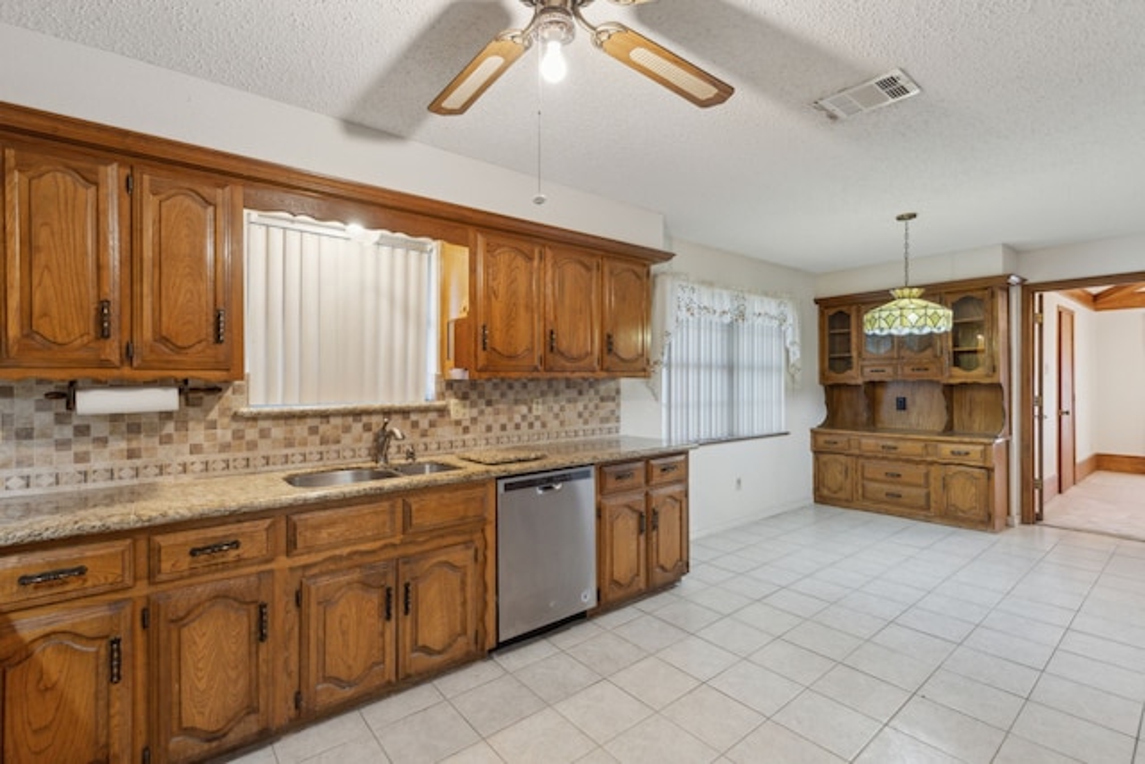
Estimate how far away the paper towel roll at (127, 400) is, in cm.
200.4
